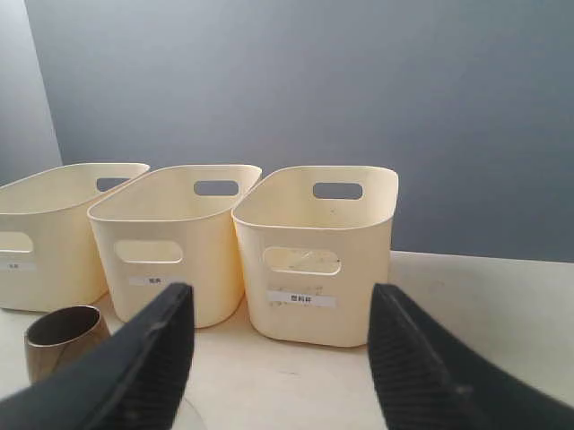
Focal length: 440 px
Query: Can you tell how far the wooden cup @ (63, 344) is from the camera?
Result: 38.5 cm.
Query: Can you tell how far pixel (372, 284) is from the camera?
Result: 44.5 cm.
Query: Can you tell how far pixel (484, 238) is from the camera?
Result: 92.8 cm.
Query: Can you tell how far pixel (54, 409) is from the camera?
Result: 6.3 cm.
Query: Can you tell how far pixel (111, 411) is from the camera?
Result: 6.5 cm.
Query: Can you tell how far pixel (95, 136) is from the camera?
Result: 123.1 cm.
